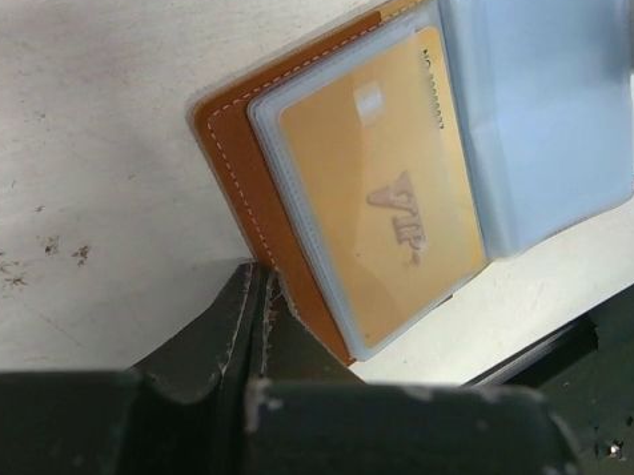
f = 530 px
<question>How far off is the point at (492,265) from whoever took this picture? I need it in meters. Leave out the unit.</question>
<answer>0.206</answer>
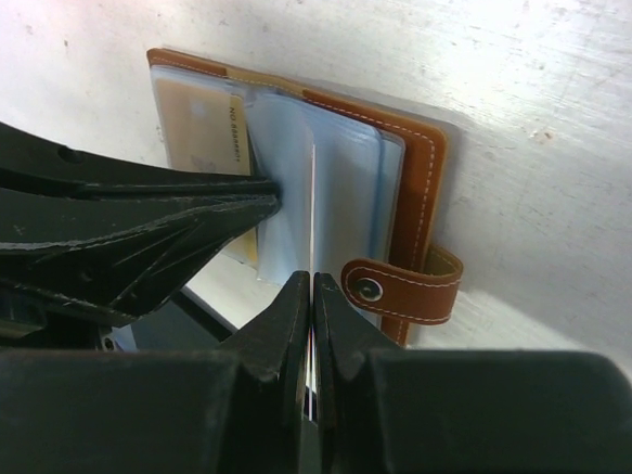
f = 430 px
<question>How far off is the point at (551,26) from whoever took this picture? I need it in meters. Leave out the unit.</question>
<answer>0.102</answer>
